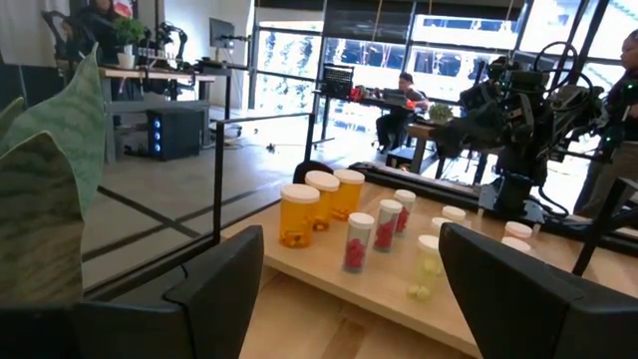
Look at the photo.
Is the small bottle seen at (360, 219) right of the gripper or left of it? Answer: Right
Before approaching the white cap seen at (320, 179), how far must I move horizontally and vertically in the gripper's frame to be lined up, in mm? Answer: Left 13 mm, down 85 mm
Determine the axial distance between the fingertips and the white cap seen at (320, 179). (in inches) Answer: Approx. 12.0 in
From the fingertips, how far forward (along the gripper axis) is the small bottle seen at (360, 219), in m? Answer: Approx. 0.193 m
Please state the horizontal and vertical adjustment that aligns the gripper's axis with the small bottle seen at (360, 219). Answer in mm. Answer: Right 27 mm, down 89 mm
